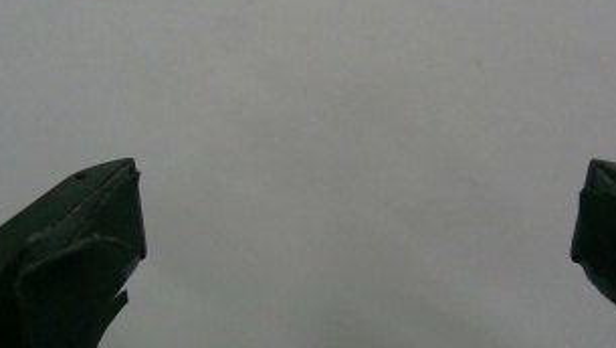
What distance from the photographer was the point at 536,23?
23.8 cm

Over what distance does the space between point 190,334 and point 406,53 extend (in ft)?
0.55

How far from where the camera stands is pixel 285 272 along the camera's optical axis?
17.4 cm

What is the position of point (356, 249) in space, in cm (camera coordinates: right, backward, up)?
(2.0, -17.8, -3.0)

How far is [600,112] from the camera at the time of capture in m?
0.21

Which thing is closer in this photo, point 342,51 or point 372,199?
point 372,199

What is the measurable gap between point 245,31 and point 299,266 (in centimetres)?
13.3

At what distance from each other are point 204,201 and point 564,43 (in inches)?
8.03

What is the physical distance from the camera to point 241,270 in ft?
0.57

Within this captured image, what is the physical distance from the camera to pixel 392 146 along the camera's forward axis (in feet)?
0.66

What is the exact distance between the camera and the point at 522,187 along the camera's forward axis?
191 mm

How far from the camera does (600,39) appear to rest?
0.760 feet

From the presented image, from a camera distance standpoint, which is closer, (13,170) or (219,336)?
(219,336)

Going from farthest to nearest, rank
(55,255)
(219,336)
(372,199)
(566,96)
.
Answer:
(566,96)
(372,199)
(219,336)
(55,255)

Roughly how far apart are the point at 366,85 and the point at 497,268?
0.10 m

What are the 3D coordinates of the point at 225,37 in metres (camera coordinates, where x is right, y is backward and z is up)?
(-0.044, -0.234, 0.074)

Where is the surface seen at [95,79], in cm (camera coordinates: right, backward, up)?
(-10.7, -22.1, 4.8)

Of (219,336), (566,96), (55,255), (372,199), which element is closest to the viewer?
(55,255)

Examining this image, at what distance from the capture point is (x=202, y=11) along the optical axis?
0.799 feet

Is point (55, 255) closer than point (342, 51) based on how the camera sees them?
Yes

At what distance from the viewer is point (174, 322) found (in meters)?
0.17

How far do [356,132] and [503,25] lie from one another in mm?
111

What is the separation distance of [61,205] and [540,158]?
0.633ft
